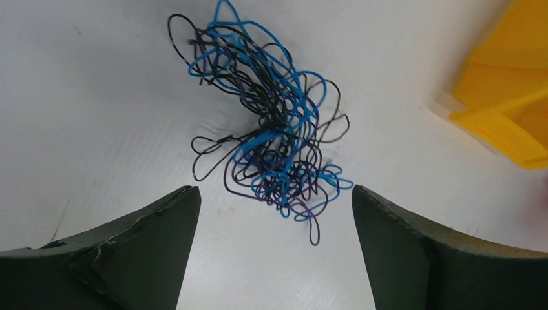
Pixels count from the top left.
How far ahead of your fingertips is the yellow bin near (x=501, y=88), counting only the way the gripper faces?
Something like 8.7 cm.
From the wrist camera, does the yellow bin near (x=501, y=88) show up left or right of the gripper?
My answer: right.
